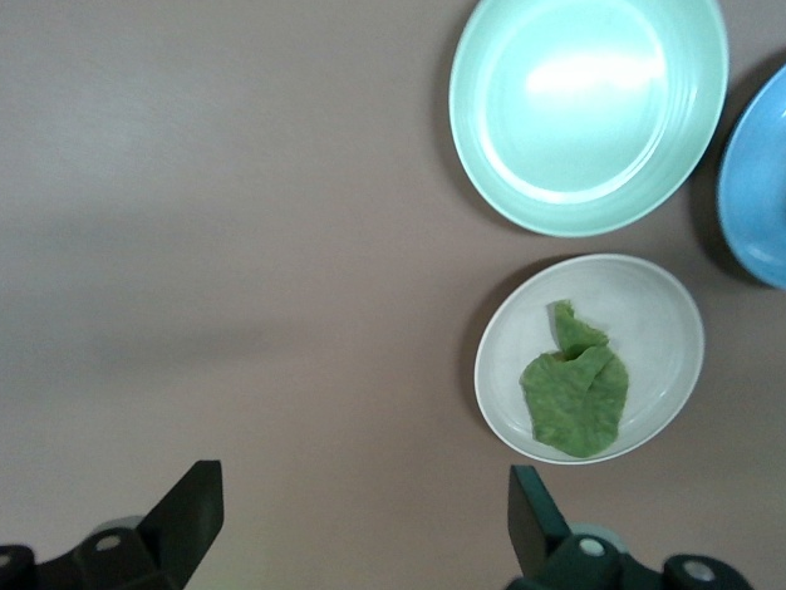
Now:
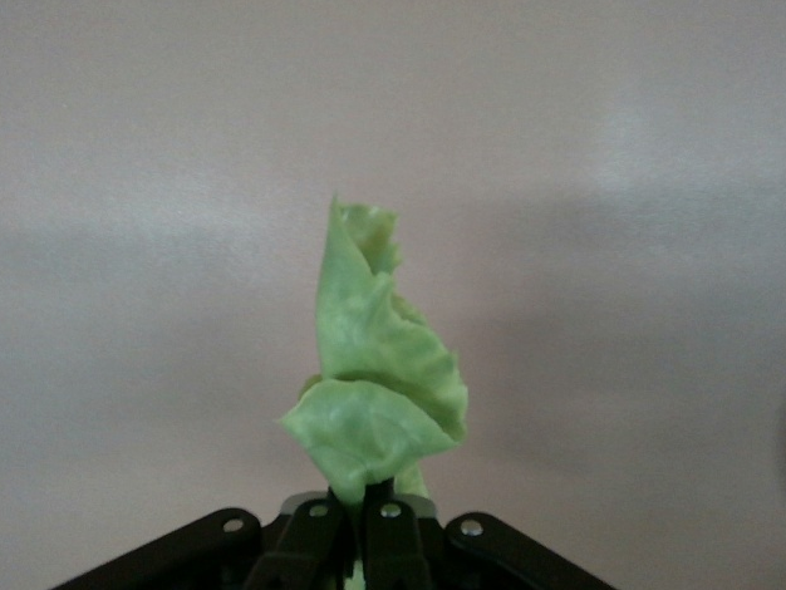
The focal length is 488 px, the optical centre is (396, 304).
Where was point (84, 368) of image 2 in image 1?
out of view
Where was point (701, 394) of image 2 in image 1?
[355, 89]
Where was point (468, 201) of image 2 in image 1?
out of view
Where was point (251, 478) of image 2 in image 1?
[7, 193]
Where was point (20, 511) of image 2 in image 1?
out of view
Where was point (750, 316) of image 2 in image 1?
[383, 15]
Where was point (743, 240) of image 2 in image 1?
out of view
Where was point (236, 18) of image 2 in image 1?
out of view
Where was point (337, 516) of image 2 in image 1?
on the gripper
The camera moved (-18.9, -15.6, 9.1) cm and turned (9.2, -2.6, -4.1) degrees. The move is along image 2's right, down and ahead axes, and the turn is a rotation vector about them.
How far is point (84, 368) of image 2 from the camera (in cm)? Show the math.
In image 1: out of view, so can't triangulate
Depth by eye ≈ 29.9 cm
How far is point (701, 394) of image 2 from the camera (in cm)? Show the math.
In image 1: (355, 89)
Lens distortion: small
Corrected for the turn = (355, 89) rotated by (-9.2, 2.6, 4.1) degrees = (391, 176)
Disparity in x = 391 − 701 = -310 px
Pixels from centre = 391 − 396 = -5 px
Depth = (focal length × move right − pixels from centre × move ahead) / disparity = (488 × (-18.9) − (-5) × 9.1) / (-310) = (-9223.2 − (-45.5)) / (-310) = -9177.7 / (-310) = 29.6 cm
